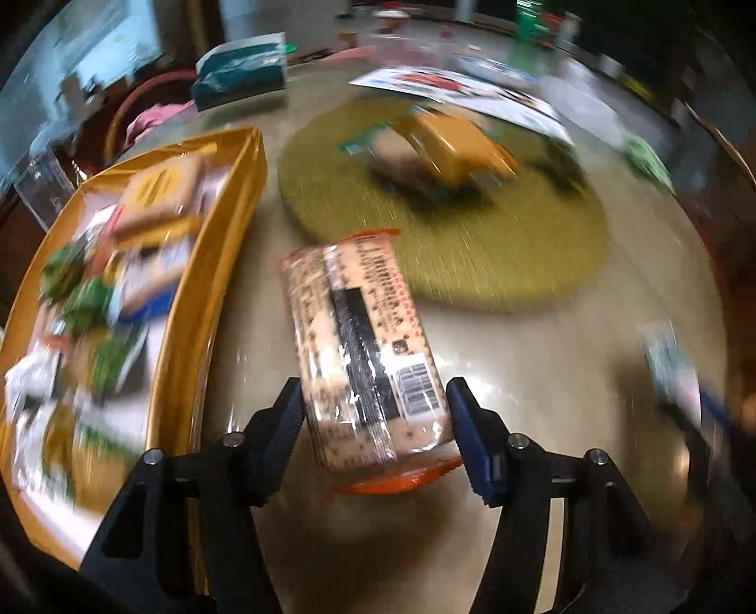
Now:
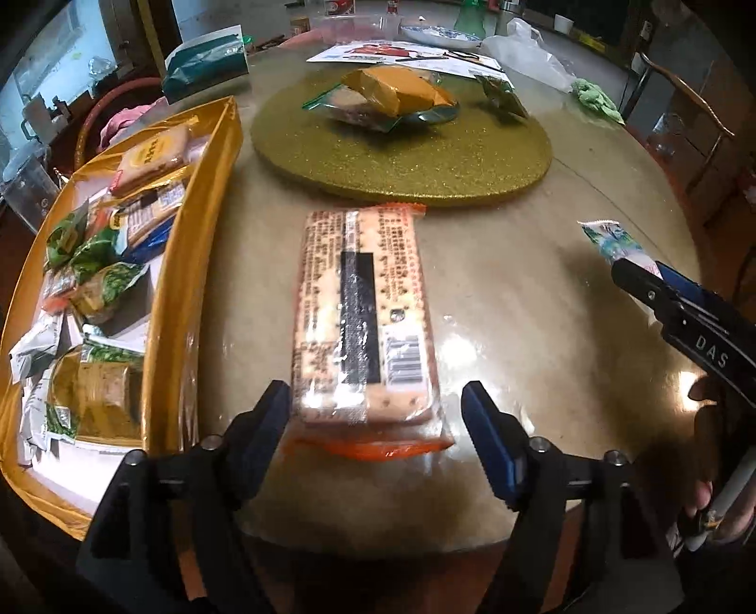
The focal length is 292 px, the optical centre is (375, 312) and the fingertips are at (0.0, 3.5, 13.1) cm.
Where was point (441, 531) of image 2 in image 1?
out of view
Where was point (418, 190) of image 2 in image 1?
[462, 277]
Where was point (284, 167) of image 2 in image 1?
[311, 224]
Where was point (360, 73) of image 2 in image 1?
[413, 120]
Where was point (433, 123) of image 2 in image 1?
[487, 189]
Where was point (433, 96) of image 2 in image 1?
[491, 156]
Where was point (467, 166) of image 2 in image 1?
[520, 248]
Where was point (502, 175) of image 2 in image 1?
[557, 266]
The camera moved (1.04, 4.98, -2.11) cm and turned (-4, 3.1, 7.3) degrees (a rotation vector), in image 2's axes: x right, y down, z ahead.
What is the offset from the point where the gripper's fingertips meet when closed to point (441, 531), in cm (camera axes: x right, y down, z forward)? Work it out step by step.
In image 1: out of view, so can't triangulate
Depth by eye ≈ 11.6 cm
Right of the camera ≈ 3.4 cm
Down from the camera ≈ 11.2 cm
From the fingertips = (right, down, depth) − fingertips = (3.4, 11.2, 11.6) − (0.0, 3.5, 13.1) = (3.4, 7.7, -1.5) cm
Between the fingers? no
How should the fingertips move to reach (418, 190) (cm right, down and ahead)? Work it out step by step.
In image 1: (462, 277)
Lens distortion: too large to triangulate
Depth by eye ≈ 18.8 cm
Right of the camera ≈ 3.0 cm
Down from the camera ≈ -8.4 cm
From the fingertips = (right, down, depth) − fingertips = (3.0, -8.4, 18.8) − (0.0, 3.5, 13.1) = (3.0, -11.9, 5.7) cm
Between the fingers? no
